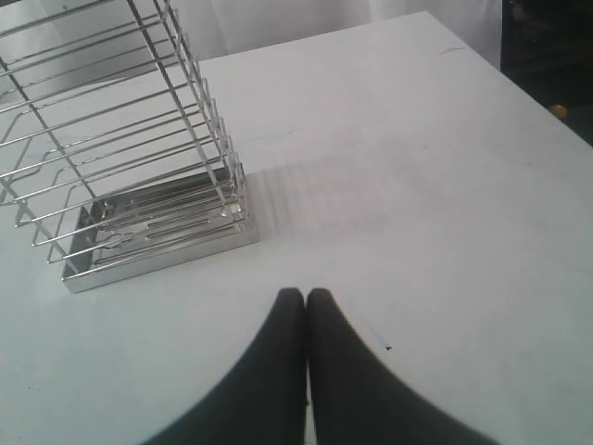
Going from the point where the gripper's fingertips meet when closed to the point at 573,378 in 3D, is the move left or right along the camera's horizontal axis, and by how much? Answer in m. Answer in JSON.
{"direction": "right", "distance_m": 0.149}

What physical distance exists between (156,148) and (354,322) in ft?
1.088

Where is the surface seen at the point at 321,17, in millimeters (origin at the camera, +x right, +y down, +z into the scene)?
(40, -292, 729)

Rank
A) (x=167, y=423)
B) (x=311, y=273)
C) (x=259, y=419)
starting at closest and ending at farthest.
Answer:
(x=259, y=419) < (x=167, y=423) < (x=311, y=273)

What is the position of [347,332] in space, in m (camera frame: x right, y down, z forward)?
(0.010, 0.026, 0.091)

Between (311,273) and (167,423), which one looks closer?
(167,423)

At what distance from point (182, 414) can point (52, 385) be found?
0.092 metres

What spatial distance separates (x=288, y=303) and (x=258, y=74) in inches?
22.80

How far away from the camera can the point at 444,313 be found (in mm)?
295

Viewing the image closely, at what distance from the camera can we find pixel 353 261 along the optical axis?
0.342 m

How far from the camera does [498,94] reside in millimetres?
493

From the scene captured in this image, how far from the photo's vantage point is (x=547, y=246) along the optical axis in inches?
12.73

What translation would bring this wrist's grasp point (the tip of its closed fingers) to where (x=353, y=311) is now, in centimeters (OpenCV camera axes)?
(3.7, 4.0, 18.8)

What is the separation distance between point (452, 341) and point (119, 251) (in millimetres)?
273

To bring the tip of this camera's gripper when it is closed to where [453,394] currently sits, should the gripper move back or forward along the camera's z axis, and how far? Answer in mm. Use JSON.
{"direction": "forward", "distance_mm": 134}

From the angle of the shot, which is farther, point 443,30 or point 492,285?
point 443,30

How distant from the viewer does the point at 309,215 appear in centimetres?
39.2

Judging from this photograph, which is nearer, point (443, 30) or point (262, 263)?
point (262, 263)

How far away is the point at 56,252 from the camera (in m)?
0.400

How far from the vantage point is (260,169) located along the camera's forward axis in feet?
1.505

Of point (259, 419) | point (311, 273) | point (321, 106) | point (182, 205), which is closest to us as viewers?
point (259, 419)

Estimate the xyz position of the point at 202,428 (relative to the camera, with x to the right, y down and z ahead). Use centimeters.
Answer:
(-1.3, 3.1, 6.2)

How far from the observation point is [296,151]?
473 millimetres

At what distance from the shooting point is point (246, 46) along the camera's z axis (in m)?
0.743

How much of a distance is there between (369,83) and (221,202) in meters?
0.259

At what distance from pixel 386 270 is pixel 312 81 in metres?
0.339

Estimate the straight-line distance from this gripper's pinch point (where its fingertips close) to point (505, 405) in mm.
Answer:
183
